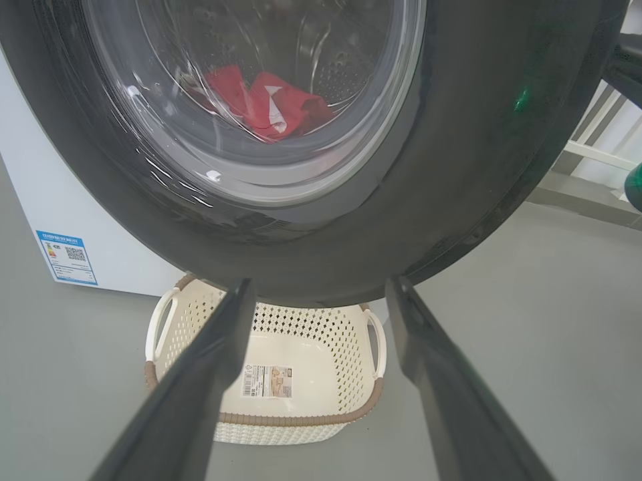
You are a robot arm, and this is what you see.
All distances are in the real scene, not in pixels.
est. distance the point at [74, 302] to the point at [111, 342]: 4.1 inches
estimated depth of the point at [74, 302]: 20.4 inches
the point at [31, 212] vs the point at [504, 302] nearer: the point at [31, 212]
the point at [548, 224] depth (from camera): 40.8 inches
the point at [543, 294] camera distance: 30.3 inches
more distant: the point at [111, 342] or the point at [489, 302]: the point at [489, 302]
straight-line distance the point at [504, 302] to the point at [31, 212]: 34.1 inches
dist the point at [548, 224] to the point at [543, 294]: 15.0 inches
